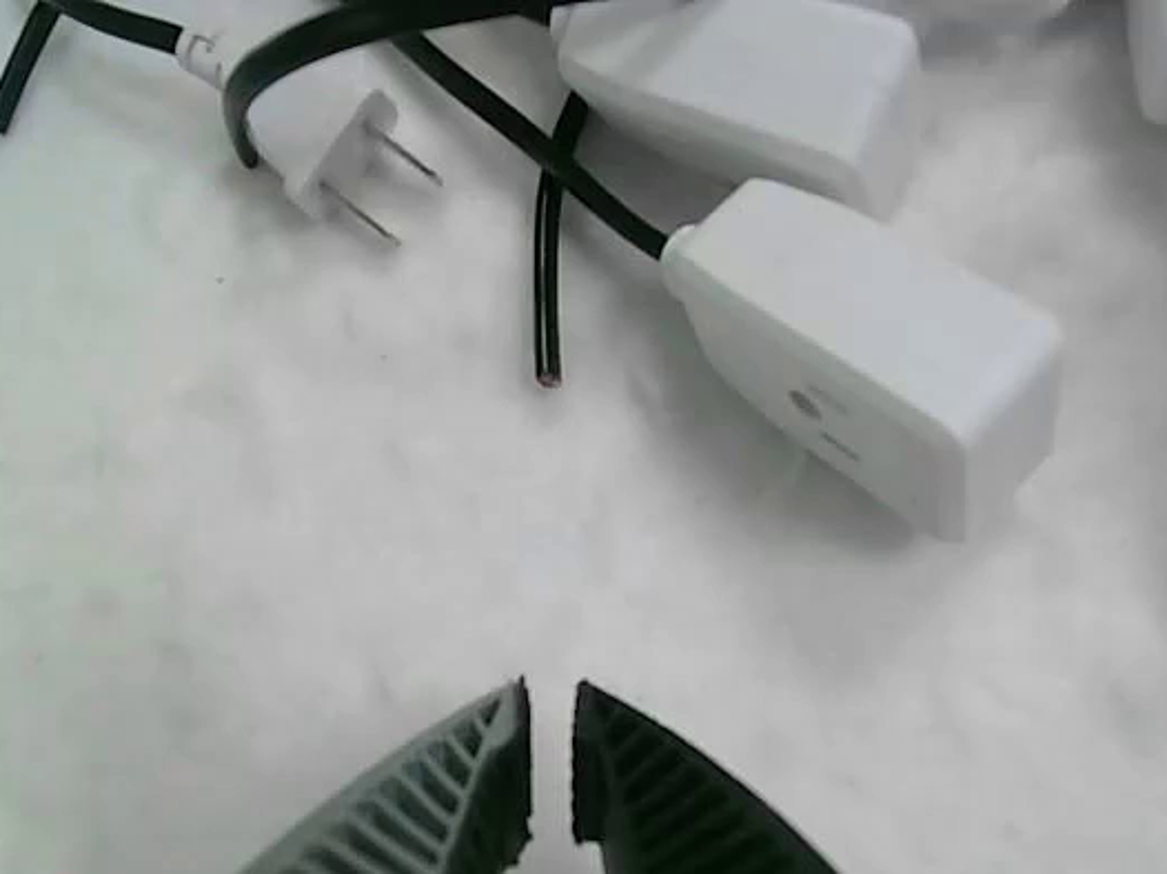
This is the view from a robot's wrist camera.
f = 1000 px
[request] If the outlet socket slides right in the image, does the sideways gap between it and the loose two-prong plug get smaller?
A) no
B) yes
[reply] A)
[request] From the camera's angle, does the outlet socket head right if it's pushed away from the loose two-prong plug?
A) no
B) yes
[reply] B)
[request] Scanning the photo from top to bottom, which of the outlet socket or the loose two-prong plug would you reach last?
A) the outlet socket
B) the loose two-prong plug
[reply] A)
